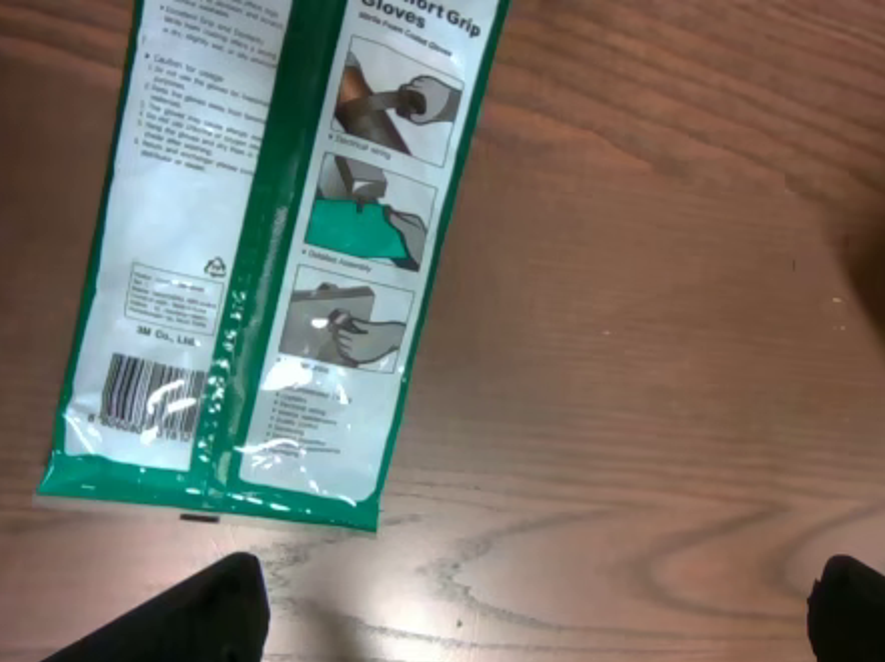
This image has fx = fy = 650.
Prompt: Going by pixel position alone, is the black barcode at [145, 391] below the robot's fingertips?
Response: no

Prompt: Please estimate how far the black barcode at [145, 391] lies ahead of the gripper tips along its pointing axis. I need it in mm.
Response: 161

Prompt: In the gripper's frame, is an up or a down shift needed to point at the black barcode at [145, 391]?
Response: down

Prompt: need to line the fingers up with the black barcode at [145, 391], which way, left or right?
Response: left

